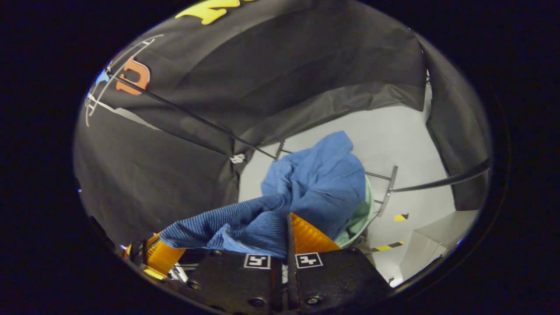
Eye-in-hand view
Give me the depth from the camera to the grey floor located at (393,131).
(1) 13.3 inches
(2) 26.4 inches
2
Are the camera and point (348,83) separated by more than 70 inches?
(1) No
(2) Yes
1
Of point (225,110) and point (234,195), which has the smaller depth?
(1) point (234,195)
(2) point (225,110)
2
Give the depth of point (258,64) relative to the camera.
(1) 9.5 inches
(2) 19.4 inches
2
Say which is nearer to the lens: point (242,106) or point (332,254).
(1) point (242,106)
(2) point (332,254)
2
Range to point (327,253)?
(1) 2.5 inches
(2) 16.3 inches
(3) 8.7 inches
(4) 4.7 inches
1
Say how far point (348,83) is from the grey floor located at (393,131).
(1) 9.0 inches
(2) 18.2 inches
2
